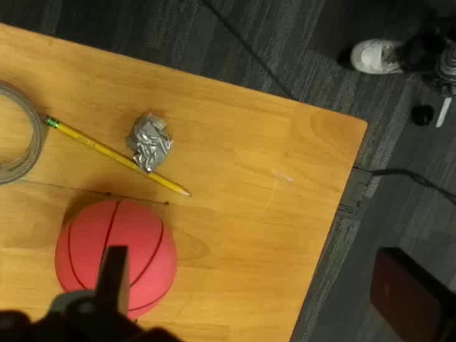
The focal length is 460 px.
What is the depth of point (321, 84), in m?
1.49
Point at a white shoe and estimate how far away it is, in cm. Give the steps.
Pixel: (373, 57)
Edge pixels: (376, 39), (376, 74)
Size in the image = 74 - 39 = 35 px
Physical size: about 10.0 cm
Distance = focal length * physical size / size in the image = 460 * 10.0 / 35 = 131.4 cm
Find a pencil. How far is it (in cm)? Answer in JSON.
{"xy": [55, 124], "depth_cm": 45.0}
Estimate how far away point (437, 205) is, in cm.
172.4
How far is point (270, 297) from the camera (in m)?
0.60
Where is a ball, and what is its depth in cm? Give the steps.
Pixel: (116, 222)
Edge pixels: (62, 230), (174, 277)
Size in the image = sqrt((174 - 62)^2 + (277 - 230)^2) = 121 px
Physical size: about 11.4 cm
Distance = focal length * physical size / size in the image = 460 * 11.4 / 121 = 43.3 cm
